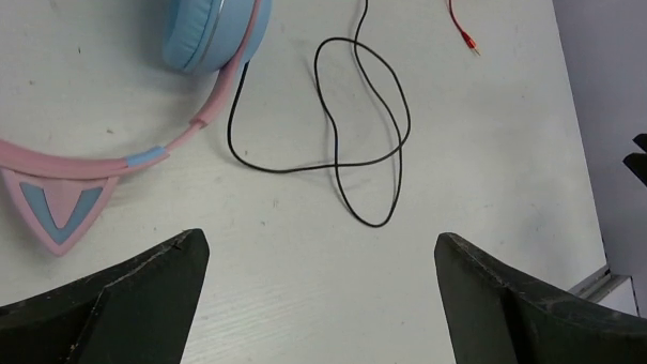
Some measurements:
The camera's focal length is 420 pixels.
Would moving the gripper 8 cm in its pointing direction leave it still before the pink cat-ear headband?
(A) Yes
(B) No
(A) Yes

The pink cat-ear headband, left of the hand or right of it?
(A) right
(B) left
(B) left

